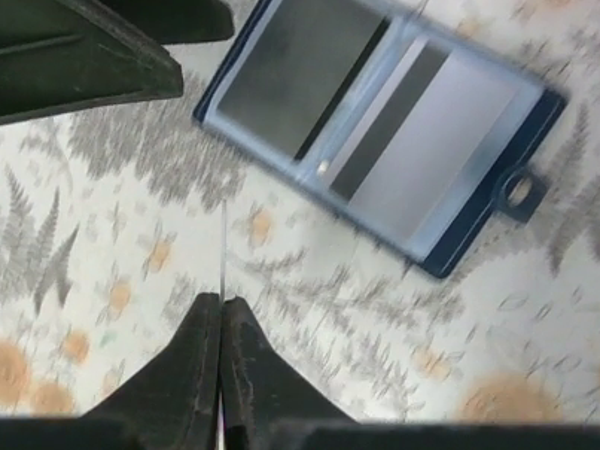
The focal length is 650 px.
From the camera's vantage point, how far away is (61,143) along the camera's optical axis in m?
0.381

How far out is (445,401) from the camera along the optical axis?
1.029ft

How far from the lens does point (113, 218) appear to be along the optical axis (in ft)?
1.208

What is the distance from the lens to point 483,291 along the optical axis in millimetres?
312

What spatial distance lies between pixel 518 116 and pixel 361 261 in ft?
0.324

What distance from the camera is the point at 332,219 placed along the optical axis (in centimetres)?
33.3

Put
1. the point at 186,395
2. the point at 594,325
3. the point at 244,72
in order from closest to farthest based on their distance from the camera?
the point at 186,395 → the point at 594,325 → the point at 244,72

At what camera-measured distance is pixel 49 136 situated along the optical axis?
1.259 ft

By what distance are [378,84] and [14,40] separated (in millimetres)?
178

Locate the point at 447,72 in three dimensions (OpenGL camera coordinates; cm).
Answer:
(6.8, 7.2, -31.3)

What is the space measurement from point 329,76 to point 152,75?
0.142m

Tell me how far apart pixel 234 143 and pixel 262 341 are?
0.243 meters

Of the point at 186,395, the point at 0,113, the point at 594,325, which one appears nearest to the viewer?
the point at 186,395

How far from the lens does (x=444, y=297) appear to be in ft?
1.039

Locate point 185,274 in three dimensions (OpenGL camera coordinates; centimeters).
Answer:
(-6.4, -2.8, -35.3)

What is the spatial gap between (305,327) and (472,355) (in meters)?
0.081

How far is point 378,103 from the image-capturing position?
32.1 cm

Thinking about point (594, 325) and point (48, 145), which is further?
point (48, 145)

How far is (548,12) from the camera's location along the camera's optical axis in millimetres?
312

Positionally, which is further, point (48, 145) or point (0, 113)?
point (48, 145)

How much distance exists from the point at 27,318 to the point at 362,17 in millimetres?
261

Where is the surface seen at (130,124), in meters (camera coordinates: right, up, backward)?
(-0.100, 0.059, -0.369)

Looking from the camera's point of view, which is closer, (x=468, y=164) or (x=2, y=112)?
(x=2, y=112)
